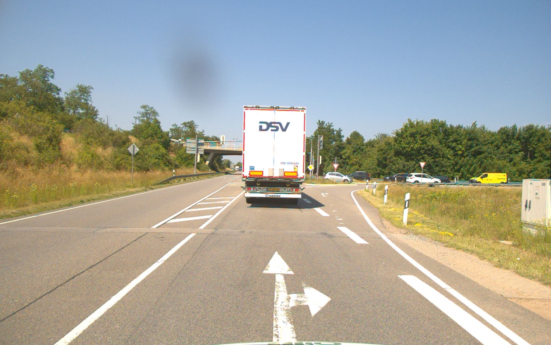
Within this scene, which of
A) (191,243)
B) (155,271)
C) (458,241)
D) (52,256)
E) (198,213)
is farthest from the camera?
(198,213)

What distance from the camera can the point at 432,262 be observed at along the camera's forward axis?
8.02 metres

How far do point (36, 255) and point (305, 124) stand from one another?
12.4 metres

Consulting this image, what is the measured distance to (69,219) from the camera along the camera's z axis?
44.5 ft

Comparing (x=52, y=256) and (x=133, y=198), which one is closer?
(x=52, y=256)

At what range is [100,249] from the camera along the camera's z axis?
28.5 ft

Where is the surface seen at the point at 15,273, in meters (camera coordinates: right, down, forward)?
(-3.77, 1.41, 6.61)

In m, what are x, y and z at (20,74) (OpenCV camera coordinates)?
(-43.94, -15.30, 78.45)

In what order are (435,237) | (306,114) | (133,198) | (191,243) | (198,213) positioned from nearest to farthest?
1. (191,243)
2. (435,237)
3. (198,213)
4. (306,114)
5. (133,198)

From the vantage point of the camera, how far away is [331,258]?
8368 millimetres

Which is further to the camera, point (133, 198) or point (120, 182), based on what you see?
point (120, 182)

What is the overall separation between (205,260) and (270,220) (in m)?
6.59

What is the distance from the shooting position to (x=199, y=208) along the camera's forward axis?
18.1 meters

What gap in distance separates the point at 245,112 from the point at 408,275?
12.7 metres

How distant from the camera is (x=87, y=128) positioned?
5351 centimetres

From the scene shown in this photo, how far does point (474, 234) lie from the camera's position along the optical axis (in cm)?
1232

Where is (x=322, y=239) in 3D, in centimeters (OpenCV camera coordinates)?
(97, 151, 1053)

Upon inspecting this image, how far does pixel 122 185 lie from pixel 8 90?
42121 millimetres

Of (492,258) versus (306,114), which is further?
(306,114)

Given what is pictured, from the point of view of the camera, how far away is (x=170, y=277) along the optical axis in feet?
21.6

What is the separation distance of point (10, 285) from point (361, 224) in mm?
9660

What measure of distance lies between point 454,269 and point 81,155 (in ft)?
119

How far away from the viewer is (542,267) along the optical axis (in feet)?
25.5
